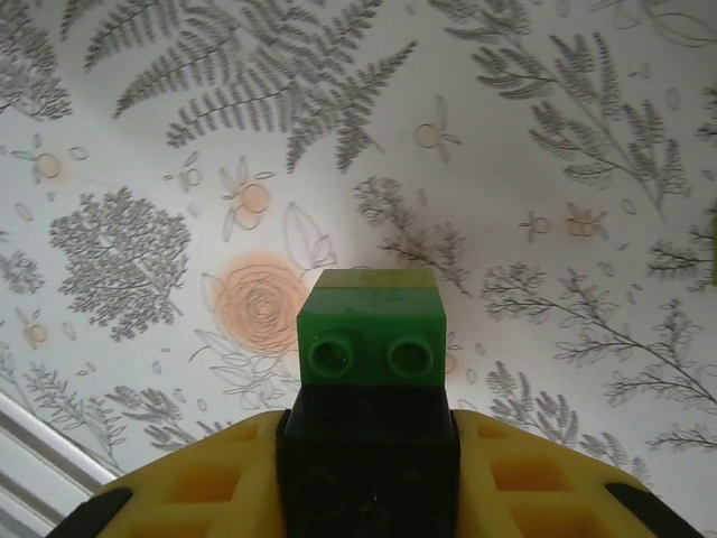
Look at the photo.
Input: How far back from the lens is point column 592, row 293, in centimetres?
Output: 16.3
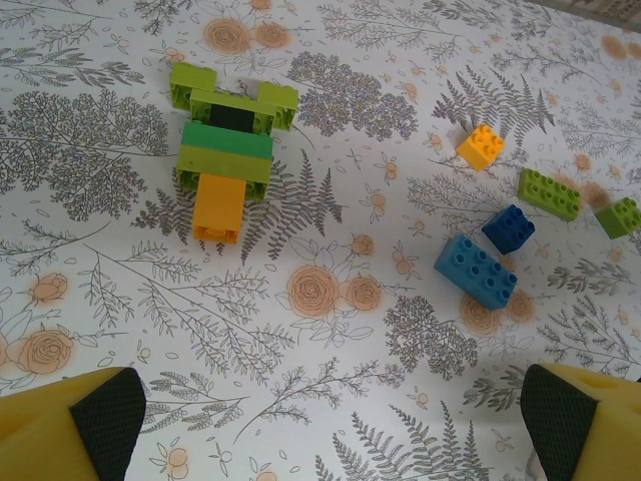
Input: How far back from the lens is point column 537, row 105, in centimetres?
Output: 43.2
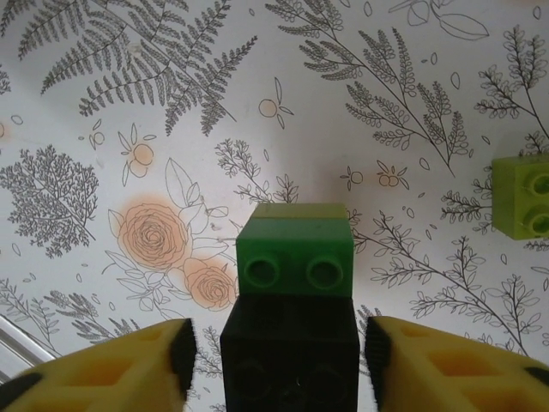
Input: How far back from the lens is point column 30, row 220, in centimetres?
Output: 18.6
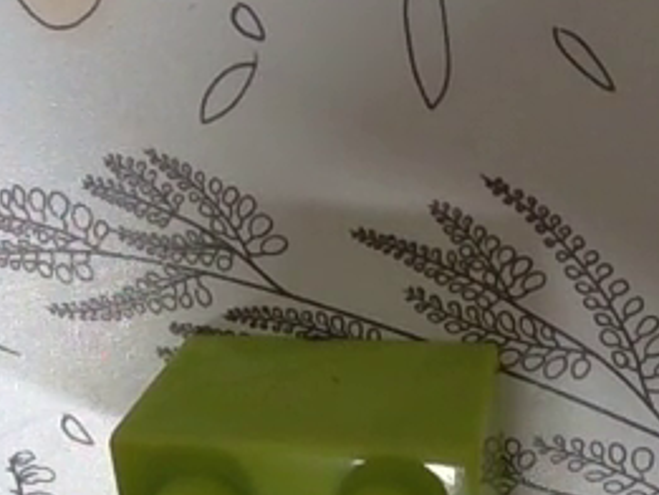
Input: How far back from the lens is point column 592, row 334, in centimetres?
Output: 9.3
